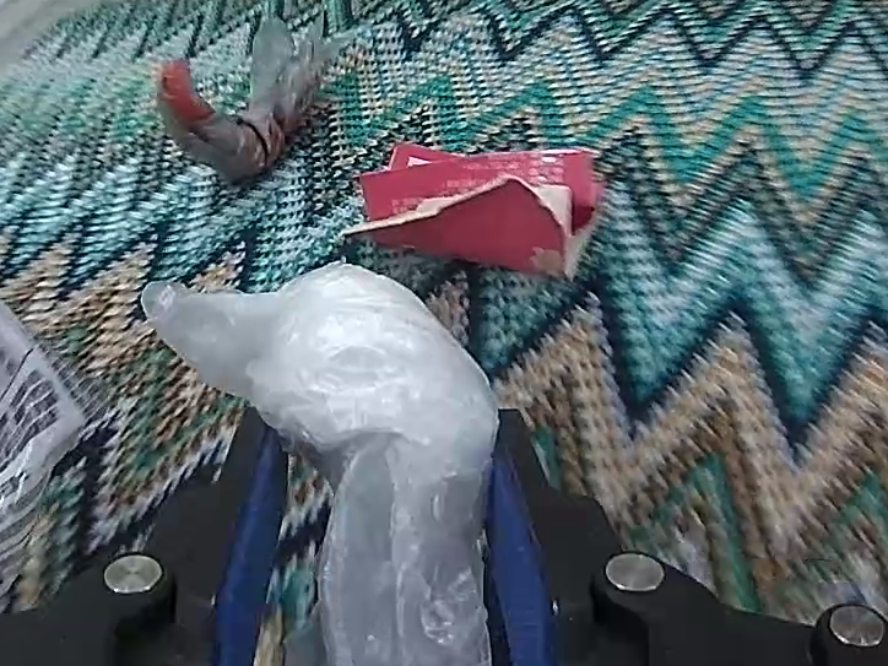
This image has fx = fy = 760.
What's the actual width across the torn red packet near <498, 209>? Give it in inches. 1.2
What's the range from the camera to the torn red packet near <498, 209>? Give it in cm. 20.2
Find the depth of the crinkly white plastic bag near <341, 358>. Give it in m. 0.107
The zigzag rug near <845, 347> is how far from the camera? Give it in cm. 17.3
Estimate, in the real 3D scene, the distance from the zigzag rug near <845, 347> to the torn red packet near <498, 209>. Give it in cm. 10.4
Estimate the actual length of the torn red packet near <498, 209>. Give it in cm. 7.0
